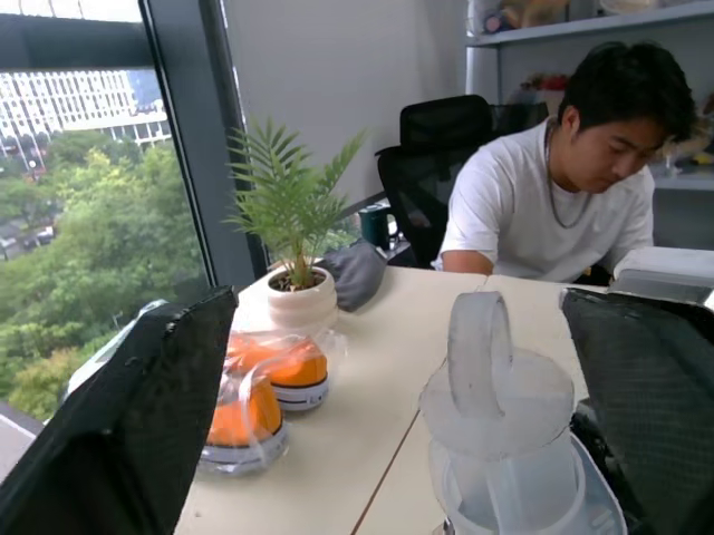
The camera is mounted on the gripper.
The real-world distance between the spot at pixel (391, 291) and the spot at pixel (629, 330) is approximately 60.4 cm.
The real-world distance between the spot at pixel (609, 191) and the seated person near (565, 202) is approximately 10.2 cm.
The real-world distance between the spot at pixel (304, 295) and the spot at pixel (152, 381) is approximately 47.3 cm.
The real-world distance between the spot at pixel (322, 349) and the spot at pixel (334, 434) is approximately 8.2 cm.
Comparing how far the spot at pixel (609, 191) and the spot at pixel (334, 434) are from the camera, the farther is the spot at pixel (609, 191).
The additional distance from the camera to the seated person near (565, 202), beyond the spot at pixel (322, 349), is 49.2 cm.
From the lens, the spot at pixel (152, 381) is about 6.3 cm away.
